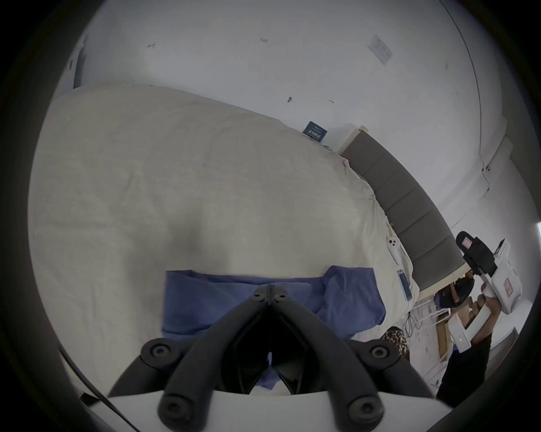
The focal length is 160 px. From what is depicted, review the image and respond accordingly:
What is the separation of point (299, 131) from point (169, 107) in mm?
847

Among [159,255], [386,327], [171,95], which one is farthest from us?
[171,95]

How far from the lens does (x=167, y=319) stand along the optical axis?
0.143 metres

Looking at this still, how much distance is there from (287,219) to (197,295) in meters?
0.258

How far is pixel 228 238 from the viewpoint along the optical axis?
268 millimetres

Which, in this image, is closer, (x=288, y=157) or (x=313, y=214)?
(x=313, y=214)

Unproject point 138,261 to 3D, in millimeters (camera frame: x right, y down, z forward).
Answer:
(-184, 63, 166)

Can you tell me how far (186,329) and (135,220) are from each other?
0.179 meters

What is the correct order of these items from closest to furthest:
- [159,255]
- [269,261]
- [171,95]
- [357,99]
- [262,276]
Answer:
[159,255], [262,276], [269,261], [171,95], [357,99]

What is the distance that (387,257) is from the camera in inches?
21.77

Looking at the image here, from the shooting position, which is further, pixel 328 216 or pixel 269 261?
pixel 328 216

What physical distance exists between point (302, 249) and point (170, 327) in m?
0.289

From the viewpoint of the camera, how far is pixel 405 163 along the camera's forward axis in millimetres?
1452

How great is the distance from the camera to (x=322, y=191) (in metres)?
0.563

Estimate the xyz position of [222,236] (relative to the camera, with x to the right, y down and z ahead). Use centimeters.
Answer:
(-8.3, 3.4, 26.6)

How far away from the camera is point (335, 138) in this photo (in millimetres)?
1155

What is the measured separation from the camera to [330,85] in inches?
31.32

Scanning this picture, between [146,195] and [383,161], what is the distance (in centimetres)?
115.7

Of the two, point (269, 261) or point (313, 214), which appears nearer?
point (269, 261)

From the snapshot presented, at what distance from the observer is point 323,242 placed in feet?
1.299

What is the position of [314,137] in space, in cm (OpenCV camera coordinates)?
(33.9, -61.9, 113.0)

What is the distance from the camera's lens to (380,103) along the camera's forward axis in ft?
2.907

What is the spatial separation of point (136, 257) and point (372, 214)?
0.864 metres
